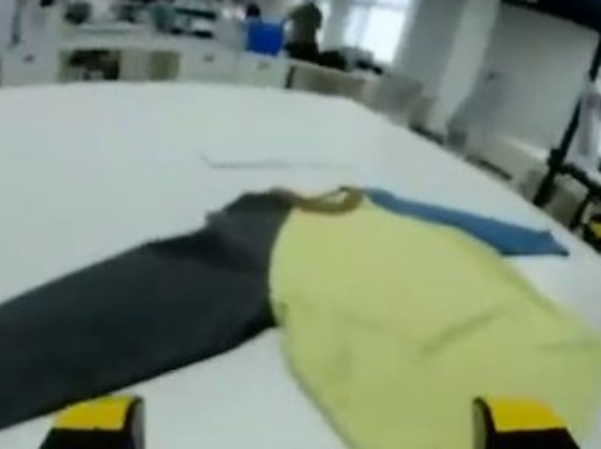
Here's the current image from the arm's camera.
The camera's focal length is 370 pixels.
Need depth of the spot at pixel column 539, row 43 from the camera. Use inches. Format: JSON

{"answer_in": 137.7}

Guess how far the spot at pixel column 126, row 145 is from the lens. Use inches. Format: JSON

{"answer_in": 19.6}

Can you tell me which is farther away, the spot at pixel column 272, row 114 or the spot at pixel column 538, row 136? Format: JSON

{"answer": "spot at pixel column 538, row 136"}

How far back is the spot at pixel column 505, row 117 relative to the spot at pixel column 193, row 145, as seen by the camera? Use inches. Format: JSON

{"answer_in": 135.0}

